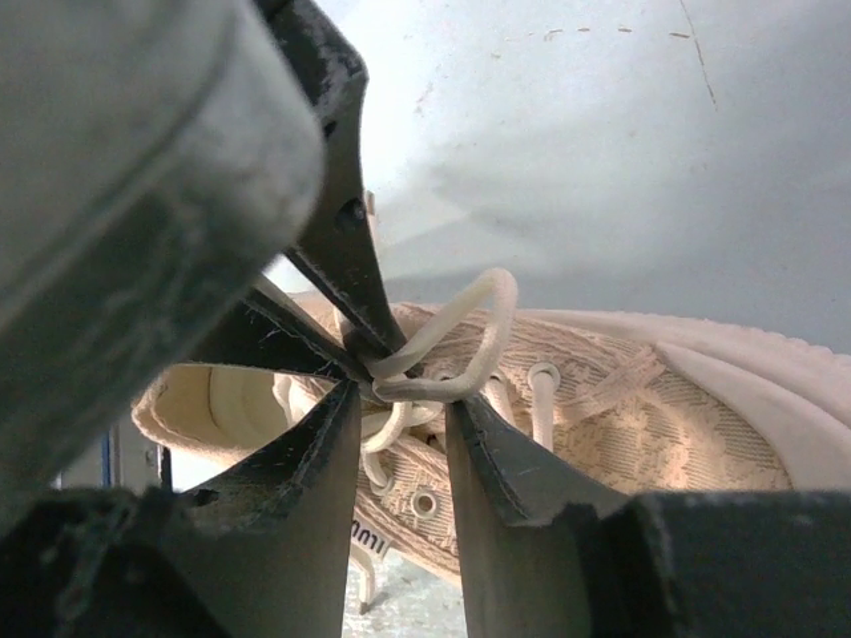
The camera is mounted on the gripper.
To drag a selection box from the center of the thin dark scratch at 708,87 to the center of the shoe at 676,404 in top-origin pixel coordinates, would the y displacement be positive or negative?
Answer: positive
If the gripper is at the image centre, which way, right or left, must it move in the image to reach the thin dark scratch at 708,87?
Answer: right
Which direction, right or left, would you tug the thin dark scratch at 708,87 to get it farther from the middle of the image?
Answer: right
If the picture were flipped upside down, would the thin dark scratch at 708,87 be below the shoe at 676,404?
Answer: yes
